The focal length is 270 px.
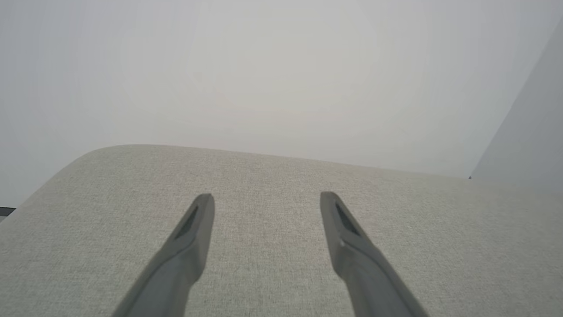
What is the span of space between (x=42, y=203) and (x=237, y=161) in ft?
0.829

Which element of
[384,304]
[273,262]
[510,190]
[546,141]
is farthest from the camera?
[546,141]

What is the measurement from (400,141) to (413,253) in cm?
45.2

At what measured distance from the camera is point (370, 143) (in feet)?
2.240

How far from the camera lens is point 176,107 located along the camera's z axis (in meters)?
0.600

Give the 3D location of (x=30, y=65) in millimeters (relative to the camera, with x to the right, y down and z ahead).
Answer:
(-543, -200, 530)

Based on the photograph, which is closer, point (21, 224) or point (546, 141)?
point (21, 224)

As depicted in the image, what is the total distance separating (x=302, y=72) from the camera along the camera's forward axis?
586 mm

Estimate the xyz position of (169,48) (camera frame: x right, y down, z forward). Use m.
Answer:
(-0.234, -0.230, 0.540)

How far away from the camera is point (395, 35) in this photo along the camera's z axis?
568 mm

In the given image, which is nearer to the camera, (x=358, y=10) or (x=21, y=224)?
(x=21, y=224)

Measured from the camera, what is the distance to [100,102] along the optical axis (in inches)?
22.88

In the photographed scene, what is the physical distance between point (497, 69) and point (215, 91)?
0.654m

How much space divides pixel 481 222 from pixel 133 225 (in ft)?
1.416

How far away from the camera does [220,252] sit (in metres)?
0.257

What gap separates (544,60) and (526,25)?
100mm

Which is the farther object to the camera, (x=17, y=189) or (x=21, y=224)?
(x=17, y=189)

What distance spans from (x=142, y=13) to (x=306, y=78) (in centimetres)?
35.5

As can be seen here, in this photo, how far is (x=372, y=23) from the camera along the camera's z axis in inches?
21.77

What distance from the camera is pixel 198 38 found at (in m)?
0.535

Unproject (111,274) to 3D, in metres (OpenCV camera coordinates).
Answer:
(-0.149, 0.101, 0.225)

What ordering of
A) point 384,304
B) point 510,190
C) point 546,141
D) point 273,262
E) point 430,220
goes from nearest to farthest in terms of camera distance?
point 384,304 → point 273,262 → point 430,220 → point 510,190 → point 546,141

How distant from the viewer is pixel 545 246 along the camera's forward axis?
33.8 cm
